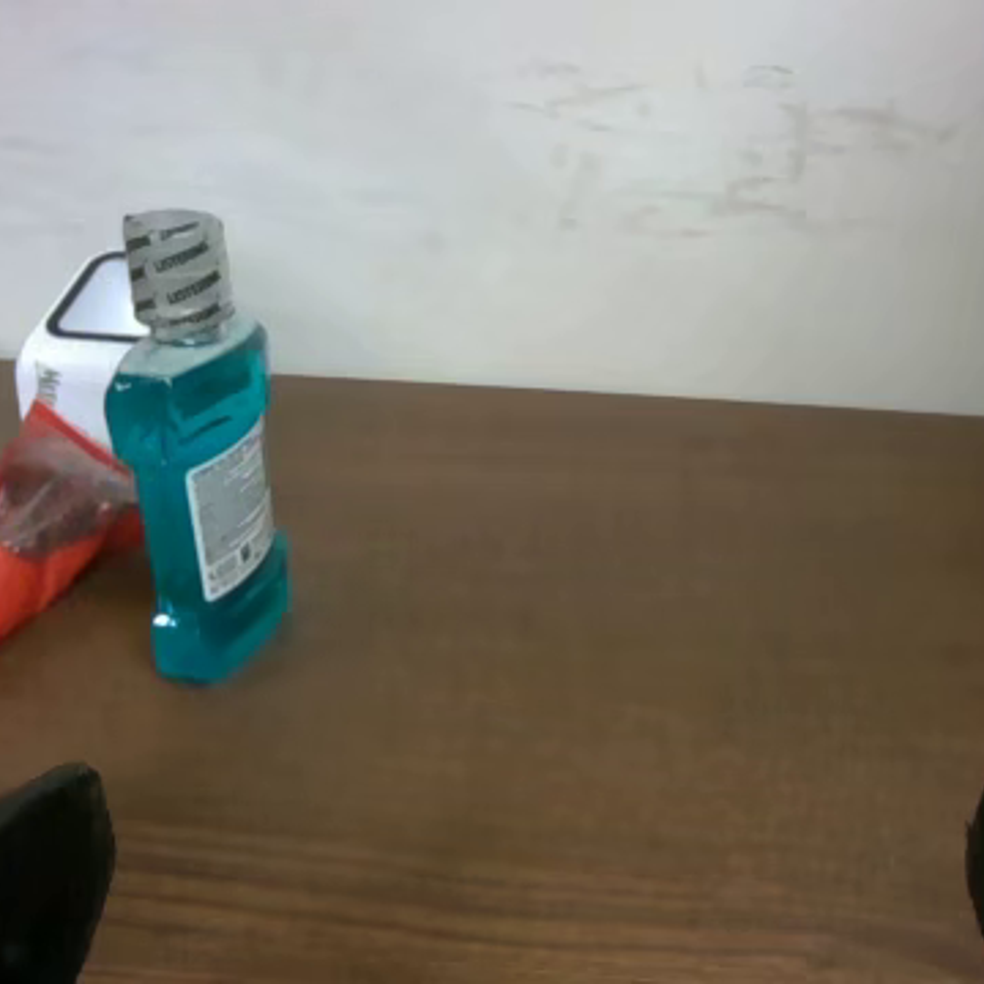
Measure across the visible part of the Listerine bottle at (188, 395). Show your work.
Real size ≈ 17.6 cm
Edge pixels: (171, 212), (215, 678)
Size in the image = √((215 - 171)² + (678 - 212)²) = 468 px
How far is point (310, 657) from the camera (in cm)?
37.2
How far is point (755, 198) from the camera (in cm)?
57.0
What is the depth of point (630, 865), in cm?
29.2
